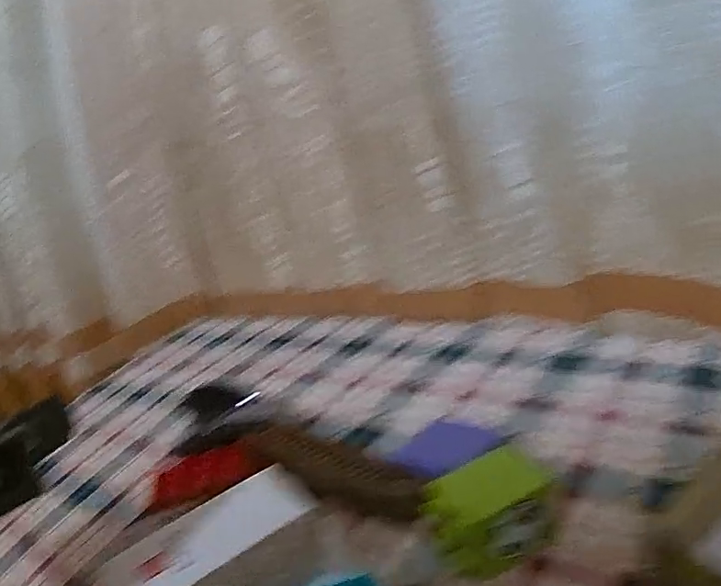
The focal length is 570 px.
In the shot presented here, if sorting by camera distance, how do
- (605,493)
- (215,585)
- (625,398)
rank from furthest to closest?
(625,398) > (605,493) > (215,585)

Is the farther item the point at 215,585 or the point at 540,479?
the point at 540,479

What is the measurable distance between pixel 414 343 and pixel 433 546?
221 mm

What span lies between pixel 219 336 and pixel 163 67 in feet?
0.924

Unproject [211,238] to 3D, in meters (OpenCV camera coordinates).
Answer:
(-0.154, -0.061, 0.571)

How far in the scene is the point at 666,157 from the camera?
0.319 meters

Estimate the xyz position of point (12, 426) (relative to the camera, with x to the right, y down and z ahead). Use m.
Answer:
(-0.107, 0.031, 0.144)

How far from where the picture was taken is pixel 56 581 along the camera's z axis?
0.817ft

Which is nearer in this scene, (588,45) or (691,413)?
(691,413)

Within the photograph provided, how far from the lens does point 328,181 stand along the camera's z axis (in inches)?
18.40

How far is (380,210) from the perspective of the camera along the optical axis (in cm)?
44.3

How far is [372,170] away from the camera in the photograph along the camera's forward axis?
0.430 m

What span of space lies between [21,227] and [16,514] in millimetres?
471

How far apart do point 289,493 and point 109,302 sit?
1.806 ft

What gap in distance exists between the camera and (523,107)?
1.125 feet

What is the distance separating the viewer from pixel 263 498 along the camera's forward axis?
0.616 feet

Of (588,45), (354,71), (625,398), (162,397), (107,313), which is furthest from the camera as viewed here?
(107,313)

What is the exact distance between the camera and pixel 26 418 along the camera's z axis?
0.571 ft

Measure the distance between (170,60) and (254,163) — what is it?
0.499 ft

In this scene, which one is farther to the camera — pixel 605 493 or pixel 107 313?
pixel 107 313

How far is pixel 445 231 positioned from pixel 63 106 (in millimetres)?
478

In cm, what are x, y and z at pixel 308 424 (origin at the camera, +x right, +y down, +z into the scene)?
(-3.3, 7.9, 33.8)

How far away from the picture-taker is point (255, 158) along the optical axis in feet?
1.632
